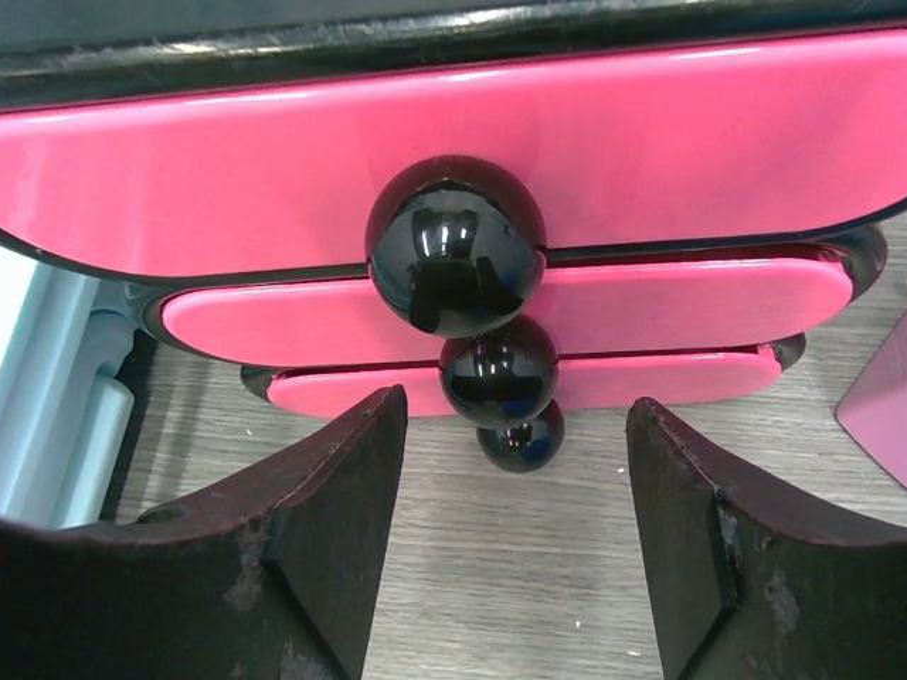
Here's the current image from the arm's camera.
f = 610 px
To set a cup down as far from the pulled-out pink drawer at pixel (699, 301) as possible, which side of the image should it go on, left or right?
Left

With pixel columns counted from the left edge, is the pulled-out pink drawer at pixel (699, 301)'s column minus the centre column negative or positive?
Positive

